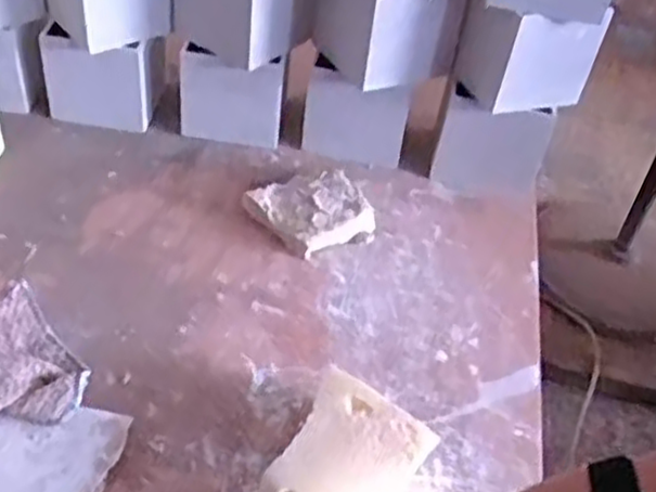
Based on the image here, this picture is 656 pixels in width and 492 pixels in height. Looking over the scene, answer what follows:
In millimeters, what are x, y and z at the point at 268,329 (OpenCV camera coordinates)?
(-53, 74, 709)

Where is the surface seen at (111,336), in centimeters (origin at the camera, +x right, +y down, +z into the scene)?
(-19.0, 7.9, 70.2)

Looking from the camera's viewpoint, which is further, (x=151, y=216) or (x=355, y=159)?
(x=355, y=159)

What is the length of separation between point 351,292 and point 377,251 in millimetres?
68

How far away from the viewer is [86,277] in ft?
2.465

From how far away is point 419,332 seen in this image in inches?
28.60

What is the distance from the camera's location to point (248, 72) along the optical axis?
34.01 inches

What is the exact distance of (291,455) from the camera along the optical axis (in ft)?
1.861

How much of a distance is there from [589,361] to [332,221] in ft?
3.139

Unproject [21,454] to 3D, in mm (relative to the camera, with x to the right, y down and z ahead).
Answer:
(-226, 154, 594)

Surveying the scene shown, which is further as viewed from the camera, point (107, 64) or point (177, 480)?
point (107, 64)

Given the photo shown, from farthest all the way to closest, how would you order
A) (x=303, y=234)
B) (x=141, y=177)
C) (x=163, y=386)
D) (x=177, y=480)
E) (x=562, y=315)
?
(x=562, y=315) > (x=141, y=177) > (x=303, y=234) > (x=163, y=386) > (x=177, y=480)

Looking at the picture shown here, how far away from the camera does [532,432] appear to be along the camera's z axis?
651 mm

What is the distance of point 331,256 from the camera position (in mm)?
786

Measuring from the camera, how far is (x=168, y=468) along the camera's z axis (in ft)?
1.977

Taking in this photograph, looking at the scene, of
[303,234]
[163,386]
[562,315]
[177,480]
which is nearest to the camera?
[177,480]

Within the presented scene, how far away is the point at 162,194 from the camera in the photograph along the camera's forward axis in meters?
0.834

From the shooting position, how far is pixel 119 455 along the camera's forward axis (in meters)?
0.607

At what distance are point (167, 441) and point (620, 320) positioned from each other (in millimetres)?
1231

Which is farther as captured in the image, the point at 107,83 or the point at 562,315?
the point at 562,315

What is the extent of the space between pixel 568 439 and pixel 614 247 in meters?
0.483

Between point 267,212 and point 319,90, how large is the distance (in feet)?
0.509

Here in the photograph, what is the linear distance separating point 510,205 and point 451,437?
1.075 feet
